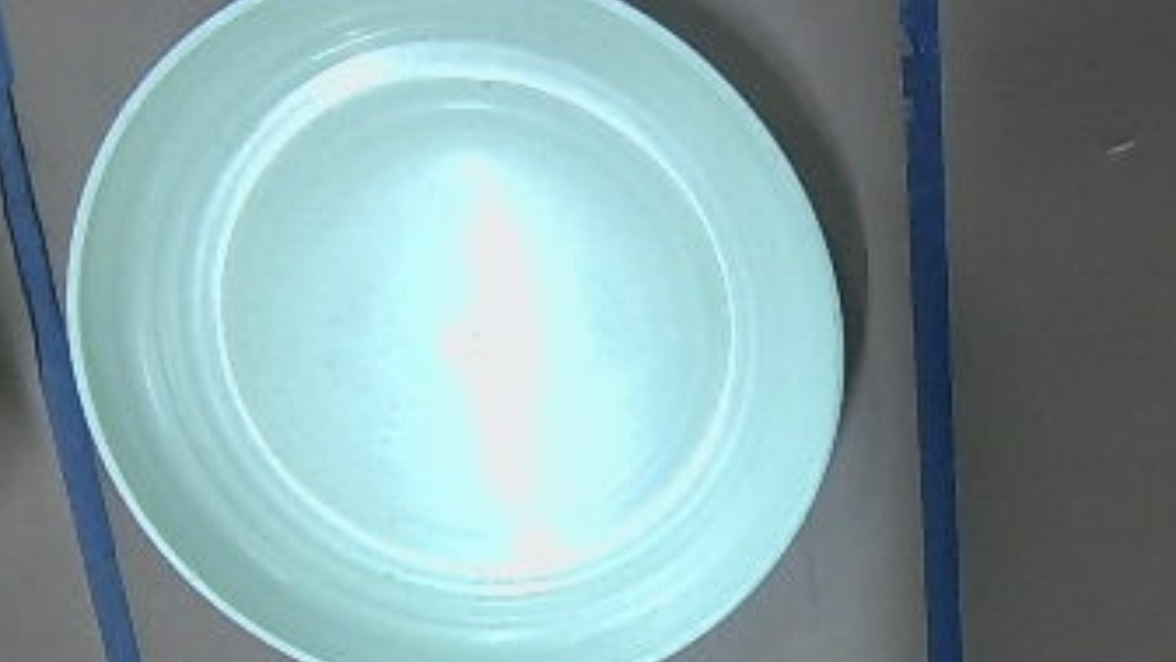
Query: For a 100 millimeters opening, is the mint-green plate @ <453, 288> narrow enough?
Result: no
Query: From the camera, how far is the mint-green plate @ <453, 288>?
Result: It's 43.1 centimeters away.
